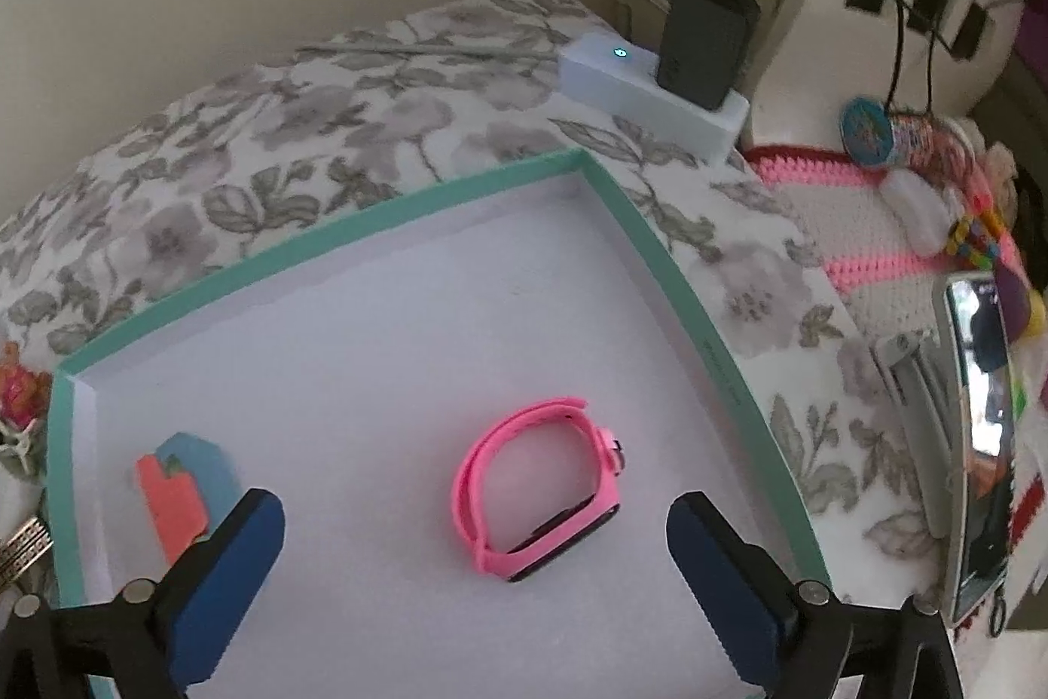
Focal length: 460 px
With the gripper opened to 0.1 meters, will the pink wristband fit between the fingers?

Yep

How far into the scene is the pink wristband, counting from the camera?

0.134 meters

